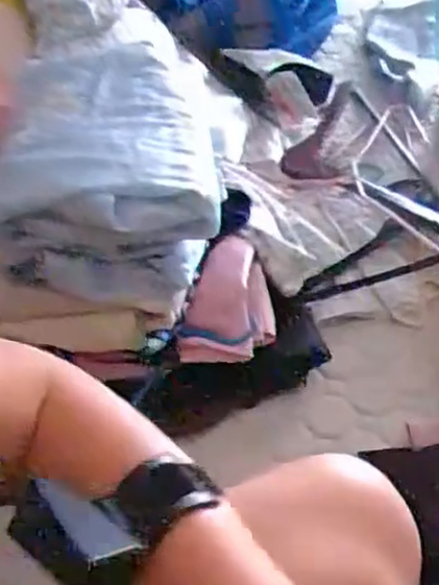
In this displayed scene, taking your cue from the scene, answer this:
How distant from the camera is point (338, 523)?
1.699ft

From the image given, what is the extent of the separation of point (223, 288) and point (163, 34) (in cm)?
40.8

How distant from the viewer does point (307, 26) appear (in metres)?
1.163

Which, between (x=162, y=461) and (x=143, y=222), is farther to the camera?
(x=143, y=222)

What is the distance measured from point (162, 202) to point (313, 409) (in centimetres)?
26.0

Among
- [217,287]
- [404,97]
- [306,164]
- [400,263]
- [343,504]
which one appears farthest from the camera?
[404,97]

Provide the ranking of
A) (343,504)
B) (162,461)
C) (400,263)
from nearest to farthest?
(162,461), (343,504), (400,263)

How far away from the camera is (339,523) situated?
1.699 ft

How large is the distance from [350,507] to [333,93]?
0.729 metres

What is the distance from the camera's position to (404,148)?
101.3 centimetres

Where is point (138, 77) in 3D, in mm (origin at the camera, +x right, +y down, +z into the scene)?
(-78, -207, 718)

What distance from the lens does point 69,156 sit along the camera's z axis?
631mm

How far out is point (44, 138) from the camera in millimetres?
649

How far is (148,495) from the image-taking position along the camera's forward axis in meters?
0.346

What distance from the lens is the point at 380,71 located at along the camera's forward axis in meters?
1.099

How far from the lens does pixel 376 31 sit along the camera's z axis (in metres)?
1.266

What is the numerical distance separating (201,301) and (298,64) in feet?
1.632

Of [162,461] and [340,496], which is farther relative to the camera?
[340,496]

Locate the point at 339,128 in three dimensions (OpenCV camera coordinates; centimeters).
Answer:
(16.6, -22.6, 102.6)

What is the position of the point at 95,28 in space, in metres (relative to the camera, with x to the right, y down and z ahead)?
(-0.140, -0.297, 0.841)

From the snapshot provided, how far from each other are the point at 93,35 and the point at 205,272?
0.313 metres

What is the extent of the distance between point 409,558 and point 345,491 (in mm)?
61

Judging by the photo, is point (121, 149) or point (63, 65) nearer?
point (121, 149)
